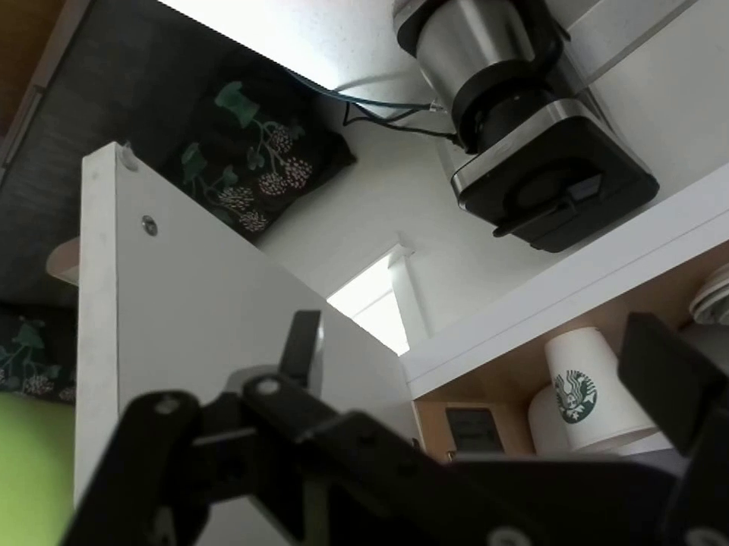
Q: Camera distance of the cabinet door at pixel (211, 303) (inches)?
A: Approx. 10.7in.
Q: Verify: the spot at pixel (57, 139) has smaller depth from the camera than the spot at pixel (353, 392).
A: No.
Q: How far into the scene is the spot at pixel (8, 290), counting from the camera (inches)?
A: Approx. 71.3in.
